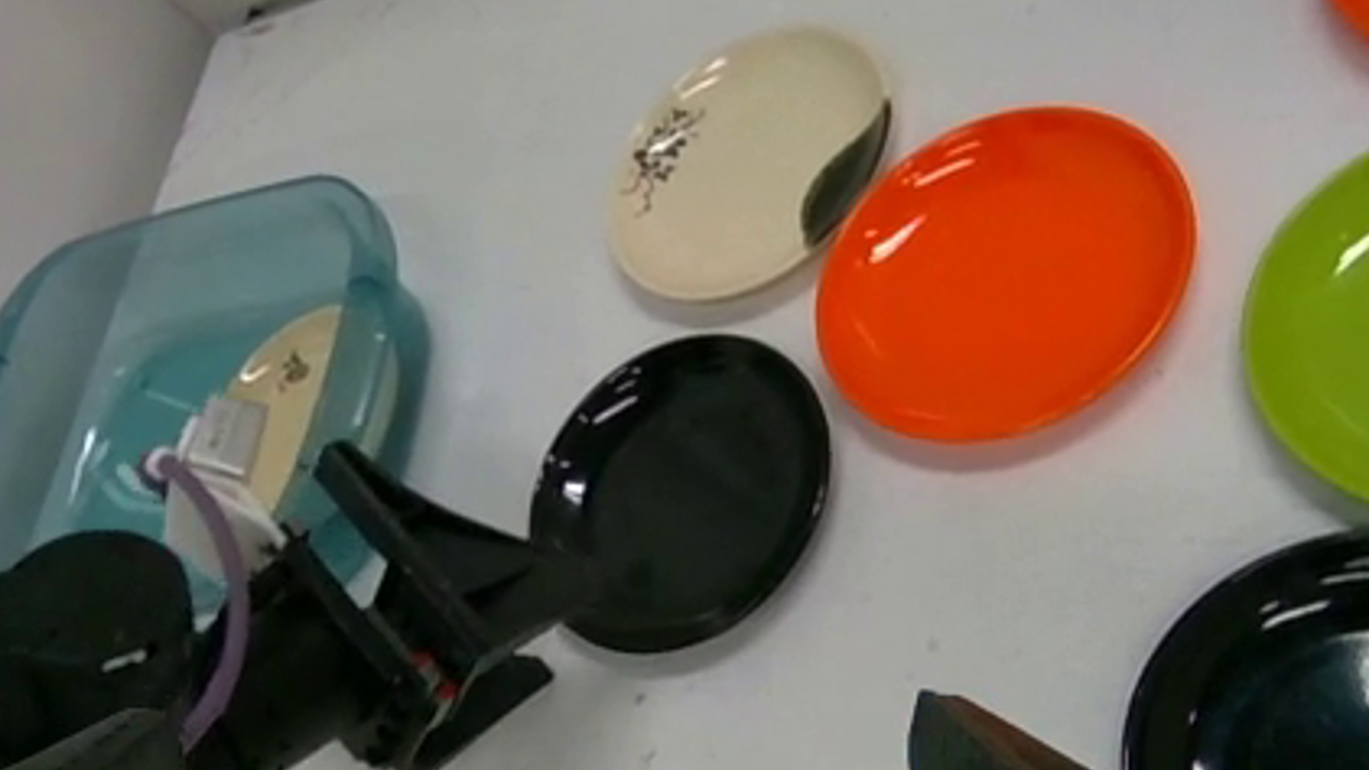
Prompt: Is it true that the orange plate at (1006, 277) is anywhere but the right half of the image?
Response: No.

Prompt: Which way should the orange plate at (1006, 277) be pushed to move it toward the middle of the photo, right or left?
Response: Left.

